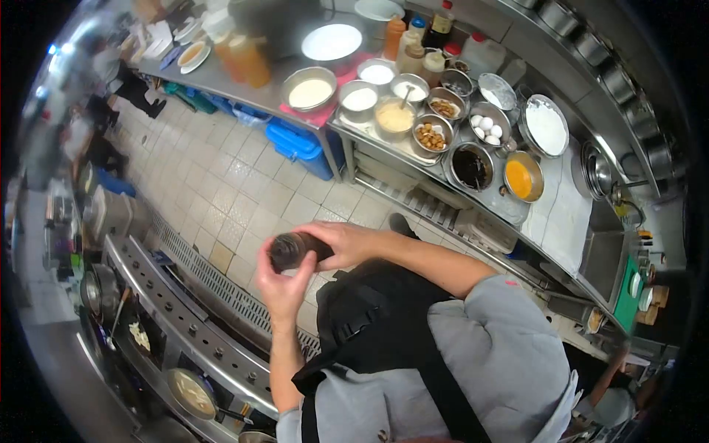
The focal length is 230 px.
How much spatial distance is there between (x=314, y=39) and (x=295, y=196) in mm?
1149

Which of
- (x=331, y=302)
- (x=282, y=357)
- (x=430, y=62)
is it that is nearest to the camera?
(x=282, y=357)

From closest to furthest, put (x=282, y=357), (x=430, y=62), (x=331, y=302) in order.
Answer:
1. (x=282, y=357)
2. (x=331, y=302)
3. (x=430, y=62)

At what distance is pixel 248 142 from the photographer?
1.71 m

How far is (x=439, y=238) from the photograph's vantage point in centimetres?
157.7

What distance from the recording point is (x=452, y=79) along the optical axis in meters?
0.67

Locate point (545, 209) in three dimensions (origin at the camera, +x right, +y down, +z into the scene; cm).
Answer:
(70.9, -4.3, 63.6)

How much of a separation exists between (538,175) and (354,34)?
0.80 meters

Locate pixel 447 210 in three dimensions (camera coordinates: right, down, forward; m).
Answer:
(0.587, -0.067, 1.393)

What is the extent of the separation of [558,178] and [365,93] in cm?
83.1

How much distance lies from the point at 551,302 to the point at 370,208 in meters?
1.89

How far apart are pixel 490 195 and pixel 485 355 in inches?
24.12

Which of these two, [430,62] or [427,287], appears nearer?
[427,287]

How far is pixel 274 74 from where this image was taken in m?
0.68

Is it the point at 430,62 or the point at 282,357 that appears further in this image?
the point at 430,62

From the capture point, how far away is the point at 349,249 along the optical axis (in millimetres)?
400

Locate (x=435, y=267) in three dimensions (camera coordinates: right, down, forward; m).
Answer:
(0.136, 0.080, 0.368)

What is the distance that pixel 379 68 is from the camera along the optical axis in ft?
2.20

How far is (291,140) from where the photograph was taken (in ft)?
3.17

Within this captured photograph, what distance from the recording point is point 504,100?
0.63 metres

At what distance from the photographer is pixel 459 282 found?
356 mm

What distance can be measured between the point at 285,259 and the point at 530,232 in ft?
2.56
